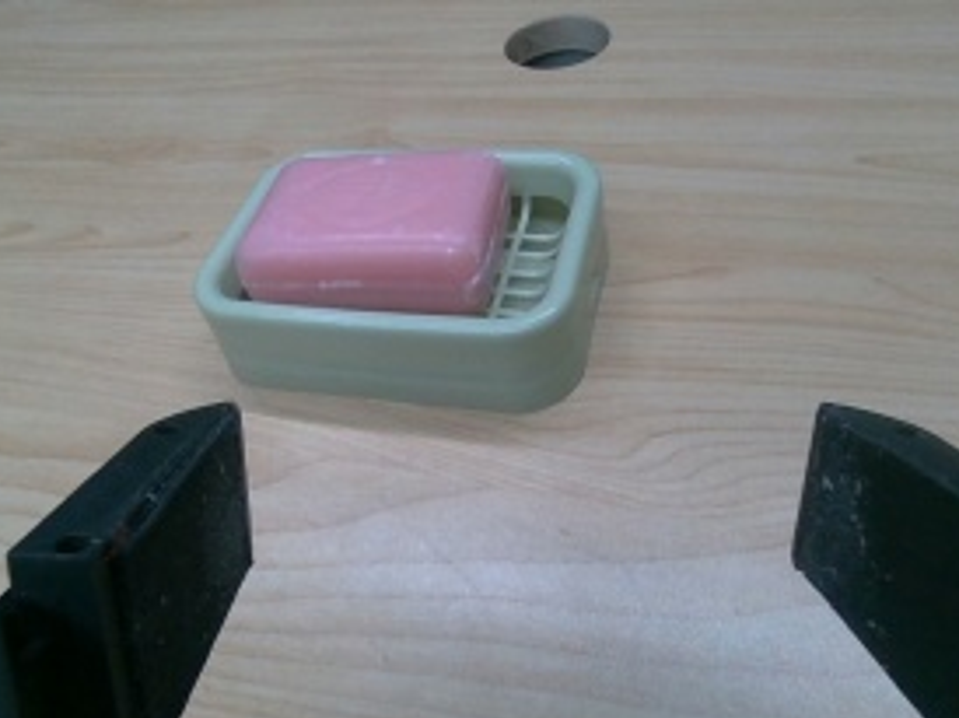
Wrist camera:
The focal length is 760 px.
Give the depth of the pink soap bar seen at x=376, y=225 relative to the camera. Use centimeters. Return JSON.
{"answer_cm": 22.2}
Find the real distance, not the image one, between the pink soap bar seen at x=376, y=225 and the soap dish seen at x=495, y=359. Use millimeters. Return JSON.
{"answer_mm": 53}
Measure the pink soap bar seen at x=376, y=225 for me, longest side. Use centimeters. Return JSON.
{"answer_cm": 7.8}
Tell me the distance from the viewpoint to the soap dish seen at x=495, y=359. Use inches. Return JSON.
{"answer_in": 8.3}
